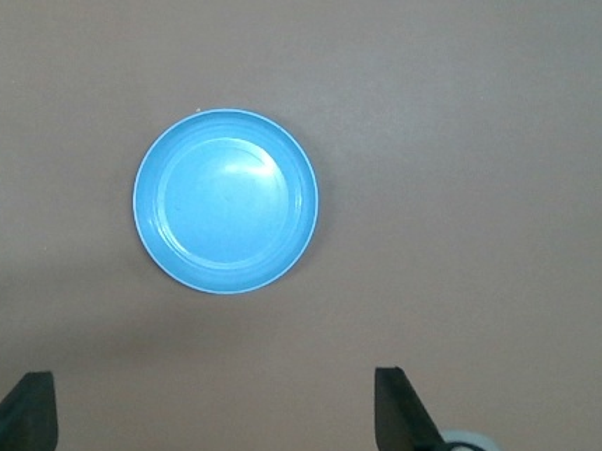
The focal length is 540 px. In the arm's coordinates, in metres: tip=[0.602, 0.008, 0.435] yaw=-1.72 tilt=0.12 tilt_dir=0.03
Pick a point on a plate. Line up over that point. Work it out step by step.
Plate: pixel (224, 193)
Where the gripper would land: (246, 237)
Error right in the picture ≈ -0.024 m
Error up in the picture ≈ 0.049 m
Picture right, in the arm's axes = (cos(yaw), sin(yaw)) = (cos(-1.72), sin(-1.72)) = (-0.149, -0.989)
Picture up, in the arm's axes = (-sin(yaw), cos(yaw)) = (0.989, -0.149)
Move = error right · picture right + error up · picture up = -0.024 · (-0.149, -0.989) + 0.049 · (0.989, -0.149) = (0.052, 0.016) m
Target = tip + move = (0.602, 0.008) + (0.052, 0.016) = (0.654, 0.024) m
Length of the move = √(0.052² + 0.016²) = 0.054 m
Lined up before the move (within 0.02 m)? 0.054 ≥ 0.02, so no
